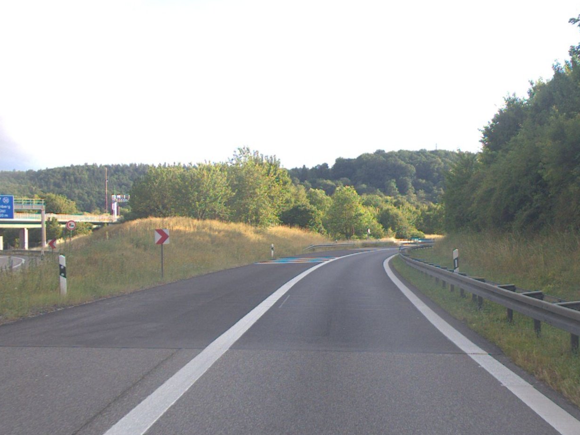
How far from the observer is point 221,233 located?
2251 inches

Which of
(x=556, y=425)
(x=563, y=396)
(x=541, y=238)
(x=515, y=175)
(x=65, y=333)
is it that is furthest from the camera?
(x=515, y=175)

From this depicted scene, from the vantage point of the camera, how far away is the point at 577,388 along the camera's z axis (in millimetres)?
7408

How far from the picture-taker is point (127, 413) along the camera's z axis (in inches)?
265

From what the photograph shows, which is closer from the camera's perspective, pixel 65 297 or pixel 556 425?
pixel 556 425

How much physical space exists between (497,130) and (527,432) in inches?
1975

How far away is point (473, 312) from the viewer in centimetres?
1551

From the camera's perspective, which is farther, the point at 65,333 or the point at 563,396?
the point at 65,333

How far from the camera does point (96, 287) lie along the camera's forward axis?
20039mm

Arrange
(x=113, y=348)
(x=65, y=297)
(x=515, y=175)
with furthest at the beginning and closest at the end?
(x=515, y=175) → (x=65, y=297) → (x=113, y=348)

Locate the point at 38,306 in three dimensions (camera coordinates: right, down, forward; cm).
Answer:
(-508, 172, 1583)

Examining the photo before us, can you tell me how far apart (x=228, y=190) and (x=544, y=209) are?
4815 cm

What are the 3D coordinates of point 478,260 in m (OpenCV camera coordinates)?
(8.70, 1.87, 34.39)

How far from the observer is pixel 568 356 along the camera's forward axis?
956cm

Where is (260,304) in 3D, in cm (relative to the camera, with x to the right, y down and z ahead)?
(-65, 189, 1733)

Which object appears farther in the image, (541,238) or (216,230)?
(216,230)

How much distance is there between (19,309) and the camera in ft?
48.5

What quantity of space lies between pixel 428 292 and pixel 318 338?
10827mm

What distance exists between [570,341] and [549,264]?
13164 mm

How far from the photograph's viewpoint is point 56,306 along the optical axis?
649 inches

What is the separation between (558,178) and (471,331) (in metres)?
15.6

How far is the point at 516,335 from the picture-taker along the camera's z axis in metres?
11.5

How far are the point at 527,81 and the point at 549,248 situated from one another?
32.0 meters
